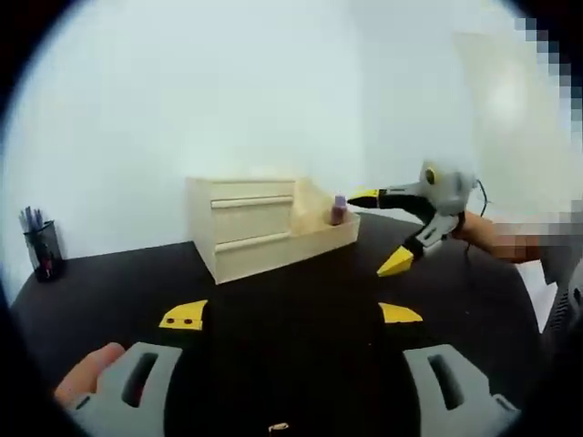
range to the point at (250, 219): 10 inches
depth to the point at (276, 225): 12 inches
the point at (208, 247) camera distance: 10 inches
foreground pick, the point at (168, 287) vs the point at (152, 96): the point at (168, 287)
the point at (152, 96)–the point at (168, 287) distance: 15 inches
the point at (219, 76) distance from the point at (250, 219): 15 inches
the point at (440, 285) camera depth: 10 inches
